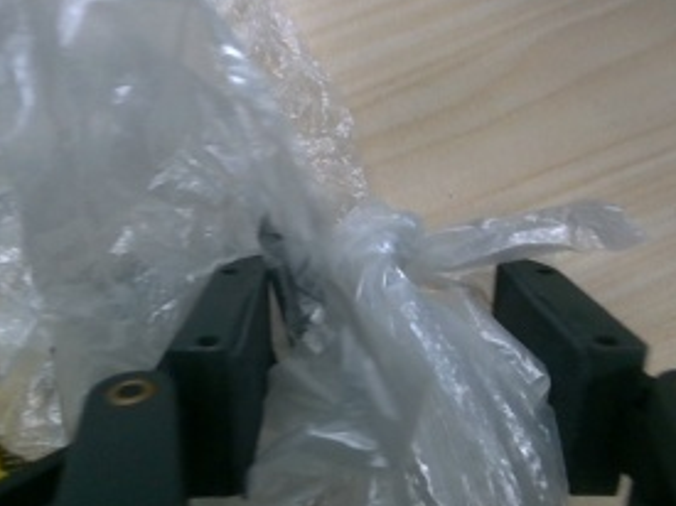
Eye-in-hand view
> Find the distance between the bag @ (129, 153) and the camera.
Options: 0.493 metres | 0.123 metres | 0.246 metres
0.123 metres
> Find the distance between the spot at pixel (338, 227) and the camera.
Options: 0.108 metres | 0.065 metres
0.108 metres
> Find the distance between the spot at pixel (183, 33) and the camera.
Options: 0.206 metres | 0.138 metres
0.138 metres
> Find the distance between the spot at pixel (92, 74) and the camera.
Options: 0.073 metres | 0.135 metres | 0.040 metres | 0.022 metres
0.135 metres
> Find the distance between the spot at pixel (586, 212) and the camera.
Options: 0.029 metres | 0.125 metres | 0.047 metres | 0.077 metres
0.125 metres
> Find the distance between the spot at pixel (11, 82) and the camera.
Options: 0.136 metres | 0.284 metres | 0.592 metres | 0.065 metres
0.136 metres
